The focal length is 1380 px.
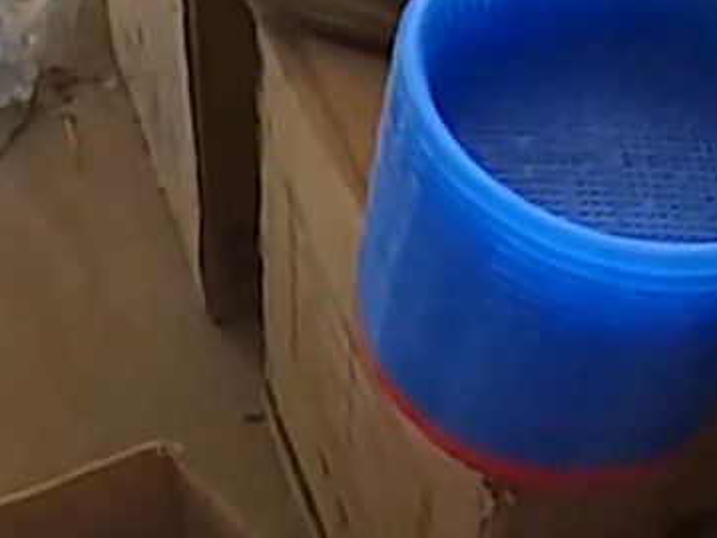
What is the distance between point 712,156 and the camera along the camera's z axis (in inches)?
21.32

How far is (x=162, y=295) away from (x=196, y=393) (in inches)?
4.40

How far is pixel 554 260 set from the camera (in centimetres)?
51.0

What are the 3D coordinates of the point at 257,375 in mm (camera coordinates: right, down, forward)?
(-88, 94, 1204)

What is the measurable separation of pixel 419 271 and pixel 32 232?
857 mm

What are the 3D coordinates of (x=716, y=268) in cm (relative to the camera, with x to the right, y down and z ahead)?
(13.0, 0.0, 50.4)

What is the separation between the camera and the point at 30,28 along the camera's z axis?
145.3 cm

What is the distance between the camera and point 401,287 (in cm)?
54.6

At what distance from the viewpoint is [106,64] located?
1.46 metres

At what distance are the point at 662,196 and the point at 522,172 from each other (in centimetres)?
5.5

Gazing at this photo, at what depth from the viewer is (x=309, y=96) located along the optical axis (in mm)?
780

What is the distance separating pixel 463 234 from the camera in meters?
0.51

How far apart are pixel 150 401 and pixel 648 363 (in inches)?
28.85

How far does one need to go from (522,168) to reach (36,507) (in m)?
0.50

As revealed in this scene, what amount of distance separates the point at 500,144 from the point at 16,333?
0.81 meters

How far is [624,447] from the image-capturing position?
1.922 ft

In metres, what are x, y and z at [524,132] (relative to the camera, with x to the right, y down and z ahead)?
(0.065, -0.053, 0.543)

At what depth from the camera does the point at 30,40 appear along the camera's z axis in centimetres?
144.5
